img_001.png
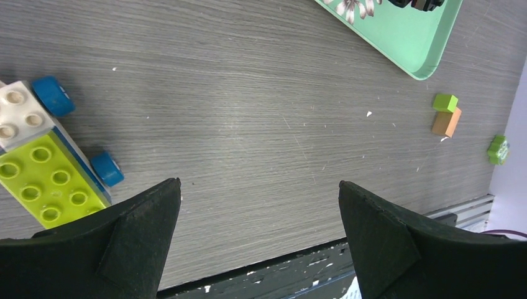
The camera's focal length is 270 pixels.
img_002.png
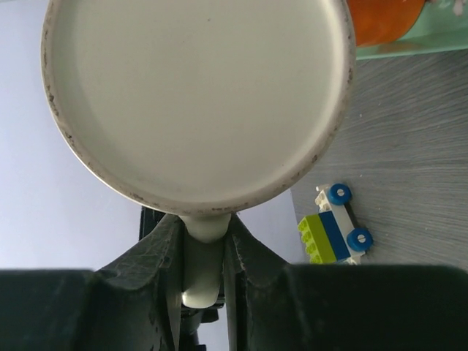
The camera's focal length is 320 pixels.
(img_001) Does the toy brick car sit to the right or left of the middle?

left

